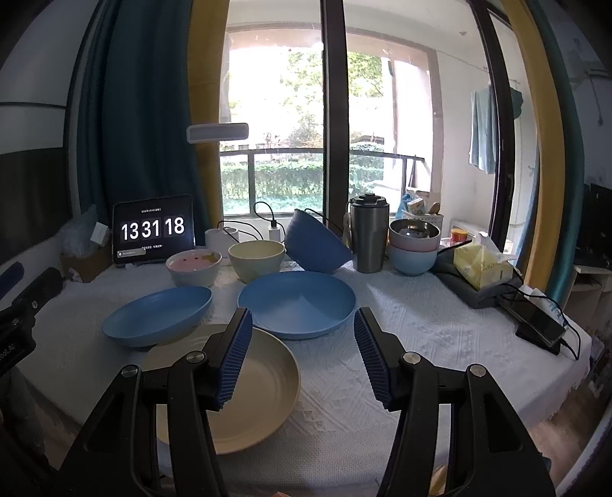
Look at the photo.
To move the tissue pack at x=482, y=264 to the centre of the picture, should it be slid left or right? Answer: Left
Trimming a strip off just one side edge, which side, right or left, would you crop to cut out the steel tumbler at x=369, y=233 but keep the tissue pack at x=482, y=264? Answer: Left
